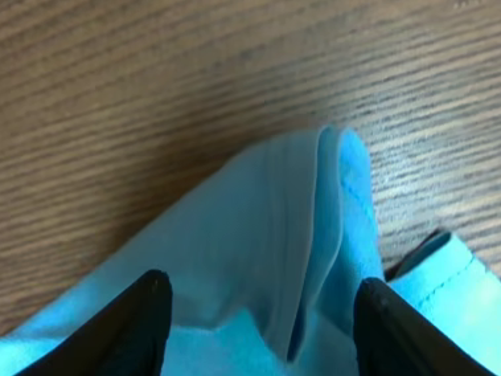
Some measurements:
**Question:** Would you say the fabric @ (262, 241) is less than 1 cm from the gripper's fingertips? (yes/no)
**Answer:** No.

